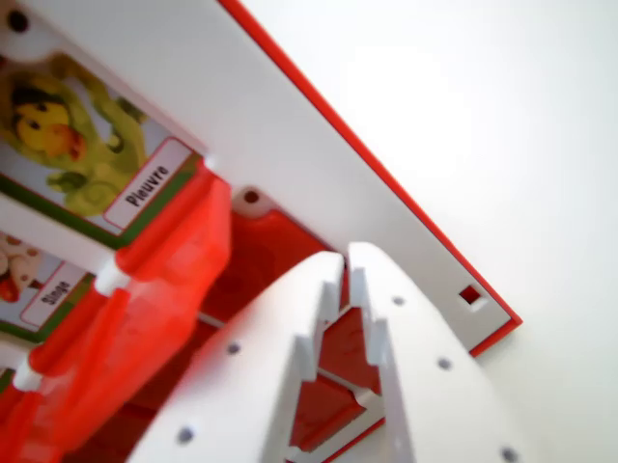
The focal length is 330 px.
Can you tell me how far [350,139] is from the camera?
5.8 centimetres

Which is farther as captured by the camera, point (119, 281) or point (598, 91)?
point (598, 91)

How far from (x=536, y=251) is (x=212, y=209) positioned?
9.9 centimetres

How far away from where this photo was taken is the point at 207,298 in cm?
6.9

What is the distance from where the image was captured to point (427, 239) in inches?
2.91

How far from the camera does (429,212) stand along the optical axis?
11.2 cm

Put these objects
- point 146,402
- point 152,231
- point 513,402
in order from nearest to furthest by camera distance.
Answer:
point 152,231 → point 146,402 → point 513,402

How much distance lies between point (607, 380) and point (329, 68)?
13.4cm

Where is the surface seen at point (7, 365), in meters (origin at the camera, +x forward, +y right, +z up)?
(0.069, -0.063, -0.031)

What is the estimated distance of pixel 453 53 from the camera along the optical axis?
113mm

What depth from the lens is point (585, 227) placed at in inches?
3.90

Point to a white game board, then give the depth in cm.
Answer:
(280, 116), 5.4 cm

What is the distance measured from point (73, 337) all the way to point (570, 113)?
0.142 meters

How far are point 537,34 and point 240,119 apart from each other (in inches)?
4.22

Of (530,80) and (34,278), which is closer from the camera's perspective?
(34,278)

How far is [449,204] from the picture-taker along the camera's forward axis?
11.1 cm

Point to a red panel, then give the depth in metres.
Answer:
(280, 255), 0.068 metres

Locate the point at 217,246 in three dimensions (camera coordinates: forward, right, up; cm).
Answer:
(4.4, -1.2, -0.4)

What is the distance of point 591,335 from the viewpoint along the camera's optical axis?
97 mm
